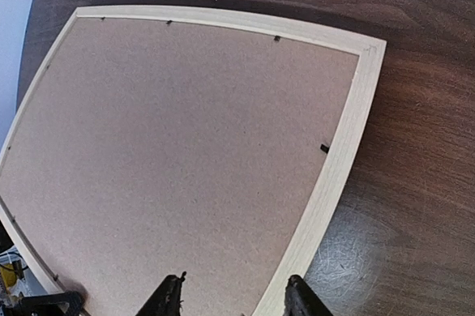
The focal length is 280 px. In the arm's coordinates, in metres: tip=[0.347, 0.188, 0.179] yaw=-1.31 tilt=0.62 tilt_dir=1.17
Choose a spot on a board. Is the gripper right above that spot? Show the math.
Board: pixel (177, 154)
Spot straight below the gripper: (302, 217)
Error right in the image ≈ -0.108 m
Error up in the image ≈ 0.039 m
Image right, in the arm's axes = (cos(yaw), sin(yaw)) = (cos(-1.31), sin(-1.31)) = (0.258, -0.966)
Image up, in the arm's axes = (-sin(yaw), cos(yaw)) = (0.966, 0.258)
Move = error right · image right + error up · image up = -0.108 · (0.258, -0.966) + 0.039 · (0.966, 0.258) = (0.010, 0.114) m
New position = tip + move = (0.347, 0.188) + (0.010, 0.114) = (0.357, 0.302) m
Length of the move = √(0.010² + 0.114²) = 0.114 m
Lined up (within 0.02 m)? 0.114 ≥ 0.02, so no
